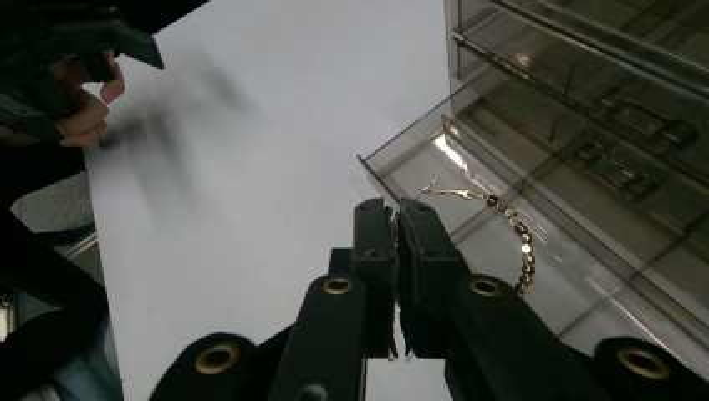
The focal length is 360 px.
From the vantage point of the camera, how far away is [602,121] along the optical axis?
15.5 cm

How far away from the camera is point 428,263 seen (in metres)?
0.071

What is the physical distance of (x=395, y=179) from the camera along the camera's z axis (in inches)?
10.20

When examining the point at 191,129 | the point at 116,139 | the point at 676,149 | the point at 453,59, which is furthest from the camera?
the point at 116,139

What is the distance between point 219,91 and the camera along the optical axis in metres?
0.374

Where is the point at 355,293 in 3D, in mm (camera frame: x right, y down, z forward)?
(0, 17, 65)

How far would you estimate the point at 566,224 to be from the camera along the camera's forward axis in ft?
0.687

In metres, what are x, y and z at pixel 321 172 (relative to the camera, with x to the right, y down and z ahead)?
(-0.025, -0.021, 0.282)

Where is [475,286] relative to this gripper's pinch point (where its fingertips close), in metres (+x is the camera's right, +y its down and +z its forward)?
(0.013, 0.009, -0.046)

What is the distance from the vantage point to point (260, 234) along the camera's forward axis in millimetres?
269

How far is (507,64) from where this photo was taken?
18.9cm

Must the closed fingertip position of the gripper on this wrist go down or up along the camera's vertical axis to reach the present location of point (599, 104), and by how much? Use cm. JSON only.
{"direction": "up", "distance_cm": 4.6}

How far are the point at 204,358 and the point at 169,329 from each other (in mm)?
234

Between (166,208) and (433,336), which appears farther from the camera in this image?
(166,208)

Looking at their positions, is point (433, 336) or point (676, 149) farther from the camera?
point (676, 149)

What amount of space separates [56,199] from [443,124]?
177.9 centimetres

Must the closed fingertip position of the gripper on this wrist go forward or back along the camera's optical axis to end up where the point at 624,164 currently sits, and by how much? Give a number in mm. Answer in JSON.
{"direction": "forward", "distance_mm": 47}

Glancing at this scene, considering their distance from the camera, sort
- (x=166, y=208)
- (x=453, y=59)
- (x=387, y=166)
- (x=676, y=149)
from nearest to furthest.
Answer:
(x=676, y=149)
(x=453, y=59)
(x=387, y=166)
(x=166, y=208)

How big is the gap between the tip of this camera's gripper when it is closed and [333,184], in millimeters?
163

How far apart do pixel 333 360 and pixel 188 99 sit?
0.394 m

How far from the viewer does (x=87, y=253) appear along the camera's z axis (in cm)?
129.4

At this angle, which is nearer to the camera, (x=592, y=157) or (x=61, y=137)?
(x=592, y=157)

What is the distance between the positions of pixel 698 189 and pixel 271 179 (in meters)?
0.252

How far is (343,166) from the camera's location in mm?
279

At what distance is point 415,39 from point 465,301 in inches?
12.28

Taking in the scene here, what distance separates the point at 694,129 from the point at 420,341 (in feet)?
0.417

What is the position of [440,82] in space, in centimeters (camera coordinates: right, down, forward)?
(7.0, -9.5, 29.2)
